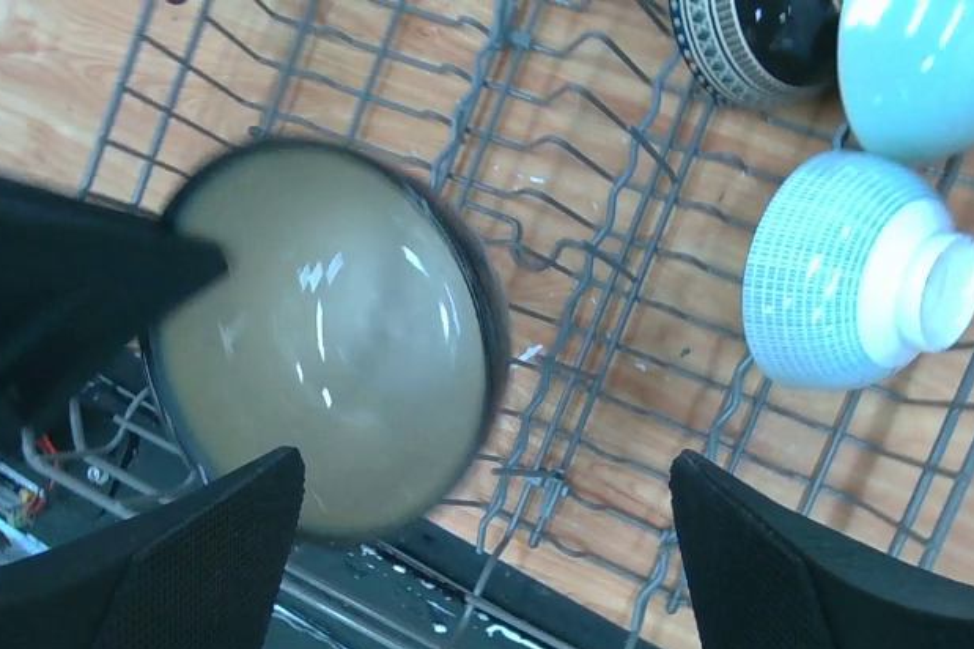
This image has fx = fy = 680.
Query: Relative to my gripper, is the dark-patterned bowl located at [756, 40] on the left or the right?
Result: Right
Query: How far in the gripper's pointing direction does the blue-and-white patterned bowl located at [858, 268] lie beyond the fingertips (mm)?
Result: Approx. 124 millimeters
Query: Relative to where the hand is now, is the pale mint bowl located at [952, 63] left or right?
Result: Right
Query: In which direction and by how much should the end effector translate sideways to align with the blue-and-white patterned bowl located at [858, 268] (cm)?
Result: 14.3 centimeters right
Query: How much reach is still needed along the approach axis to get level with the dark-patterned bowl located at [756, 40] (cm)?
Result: Approx. 22.1 centimeters
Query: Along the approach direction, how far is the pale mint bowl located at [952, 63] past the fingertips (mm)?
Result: Approx. 186 millimeters
